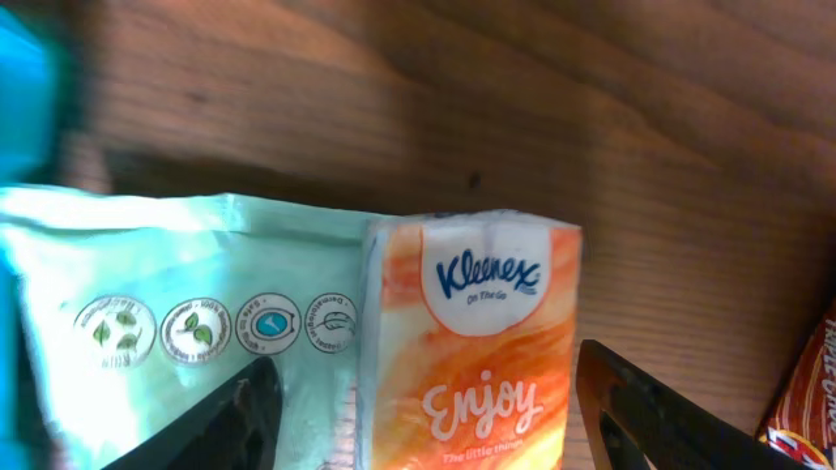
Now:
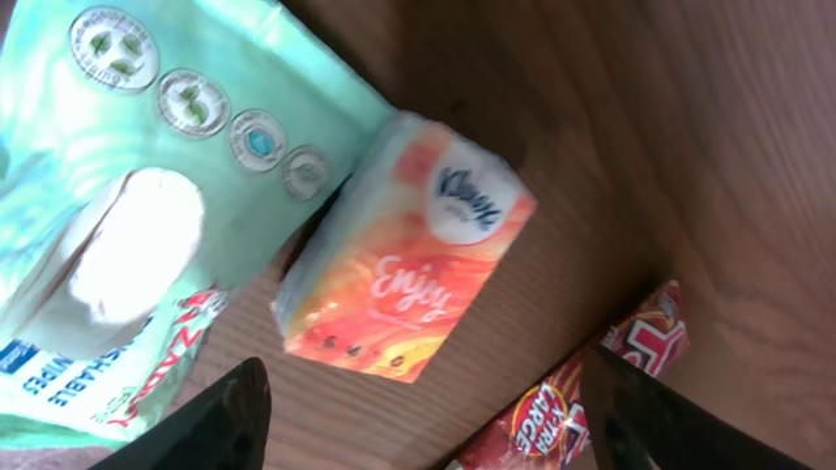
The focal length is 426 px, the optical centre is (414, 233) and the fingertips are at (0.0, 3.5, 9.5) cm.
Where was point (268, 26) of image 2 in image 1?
[231, 211]
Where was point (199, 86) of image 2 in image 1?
[196, 311]
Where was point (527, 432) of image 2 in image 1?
out of view
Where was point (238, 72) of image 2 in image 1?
[223, 270]
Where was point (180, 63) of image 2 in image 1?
[171, 303]
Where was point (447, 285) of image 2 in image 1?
[524, 377]
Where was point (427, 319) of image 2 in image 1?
[523, 427]
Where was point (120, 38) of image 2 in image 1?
[114, 319]
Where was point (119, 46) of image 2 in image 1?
[117, 326]
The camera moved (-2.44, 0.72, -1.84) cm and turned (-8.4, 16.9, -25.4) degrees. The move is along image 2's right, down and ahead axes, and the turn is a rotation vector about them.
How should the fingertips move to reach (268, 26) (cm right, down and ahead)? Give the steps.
Same point in image 1: (231, 211)
Lens distortion: small
Corrected for the turn = (231, 211) rotated by (8.4, -16.9, 25.4) degrees = (100, 11)
Disparity in x = 100 - 268 = -168 px
Pixels from centre = 100 - 414 = -314 px
Depth = (focal length * move right - pixels from centre * move ahead) / disparity = (426 * (-2.44) - (-314) * (-1.84)) / (-168) = (-1039.44 - 577.76) / (-168) = -1617.2 / (-168) = 9.6 cm
Right of the camera = (x - centre x) * depth / focal length = (268 - 414) * 9.6 / 426 = -3.3 cm
Down from the camera = (y - centre y) * depth / focal length = (26 - 233) * 9.6 / 426 = -4.7 cm
From the fingertips = (right, down, depth) - fingertips = (-3.3, -4.7, 9.6) - (0.0, 3.5, 9.5) = (-3.3, -8.2, 0.1) cm
Is that point where the fingertips would close? no
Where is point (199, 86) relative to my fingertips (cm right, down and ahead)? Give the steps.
Same point in image 1: (196, 311)
Lens distortion: small
Corrected for the turn = (196, 311) rotated by (8.4, -16.9, 25.4) degrees = (4, 103)
Disparity in x = 4 - 199 = -195 px
Pixels from centre = 4 - 414 = -410 px
Depth = (focal length * move right - pixels from centre * move ahead) / disparity = (426 * (-2.44) - (-410) * (-1.84)) / (-195) = (-1039.44 - 754.4) / (-195) = -1793.84 / (-195) = 9.2 cm
Right of the camera = (x - centre x) * depth / focal length = (199 - 414) * 9.2 / 426 = -4.6 cm
Down from the camera = (y - centre y) * depth / focal length = (86 - 233) * 9.2 / 426 = -3.2 cm
From the fingertips = (right, down, depth) - fingertips = (-4.6, -3.2, 9.2) - (0.0, 3.5, 9.5) = (-4.6, -6.7, -0.3) cm
Is that point where the fingertips would close? no
